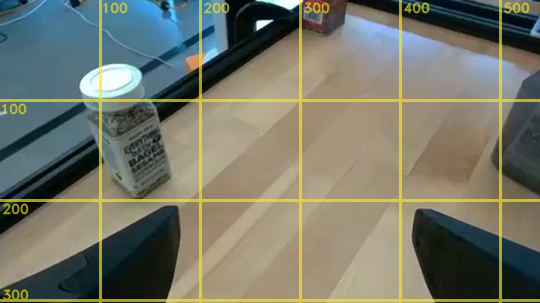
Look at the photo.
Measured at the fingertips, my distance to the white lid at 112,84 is 208 mm.
